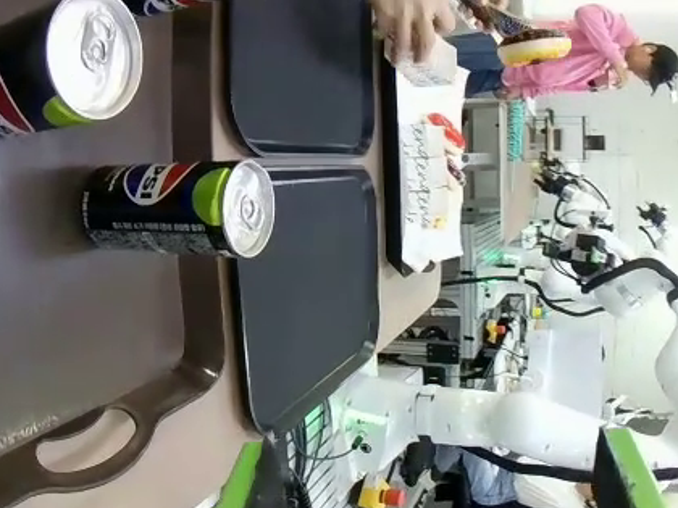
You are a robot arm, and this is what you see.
The real width of one of the cans is roughly 0.049 meters.
Relative to the camera, the cans sit at a depth of 0.284 meters.
